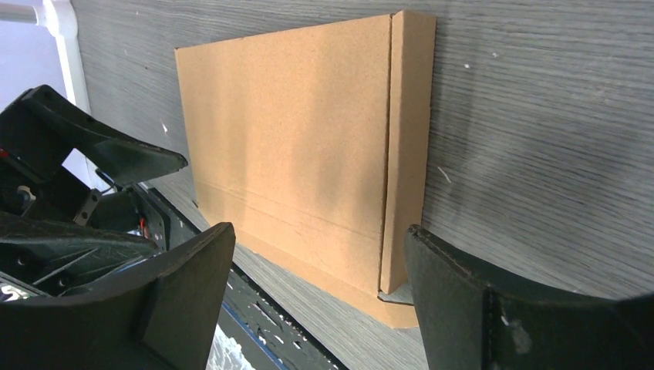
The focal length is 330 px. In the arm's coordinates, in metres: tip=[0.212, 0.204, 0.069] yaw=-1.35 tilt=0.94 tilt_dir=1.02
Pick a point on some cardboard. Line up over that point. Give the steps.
Cardboard: pixel (307, 98)
Spot straight below the gripper: (355, 214)
Error right in the image: about -0.030 m
Error up in the image: about 0.056 m
Image right, in the arm's axes = (cos(yaw), sin(yaw)) = (cos(-1.35), sin(-1.35)) = (0.219, -0.976)
Image up, in the arm's axes = (-sin(yaw), cos(yaw)) = (0.976, 0.219)
Move = error right * image right + error up * image up = -0.030 * (0.219, -0.976) + 0.056 * (0.976, 0.219) = (0.048, 0.042) m
Goal = tip + move = (0.212, 0.204) + (0.048, 0.042) = (0.260, 0.246) m
Distance to move = sqrt(0.048^2 + 0.042^2) = 0.064 m
Lined up already (within 0.02 m)? 0.064 >= 0.02, so no
